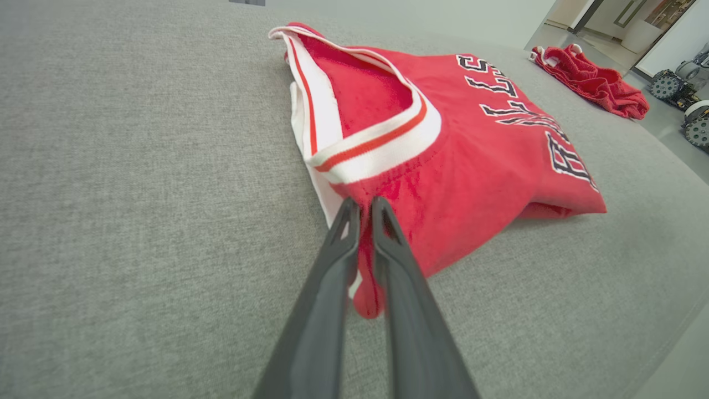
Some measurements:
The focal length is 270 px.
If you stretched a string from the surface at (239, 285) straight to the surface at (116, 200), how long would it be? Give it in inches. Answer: 2.7 inches
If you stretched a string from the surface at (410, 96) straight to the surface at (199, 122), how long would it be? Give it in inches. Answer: 5.0 inches
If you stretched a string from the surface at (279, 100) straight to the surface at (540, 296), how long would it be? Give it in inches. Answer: 8.1 inches
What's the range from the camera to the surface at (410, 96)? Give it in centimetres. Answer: 16.9 centimetres
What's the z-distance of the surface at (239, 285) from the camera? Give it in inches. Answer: 4.4 inches
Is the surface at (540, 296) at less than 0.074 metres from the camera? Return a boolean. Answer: False
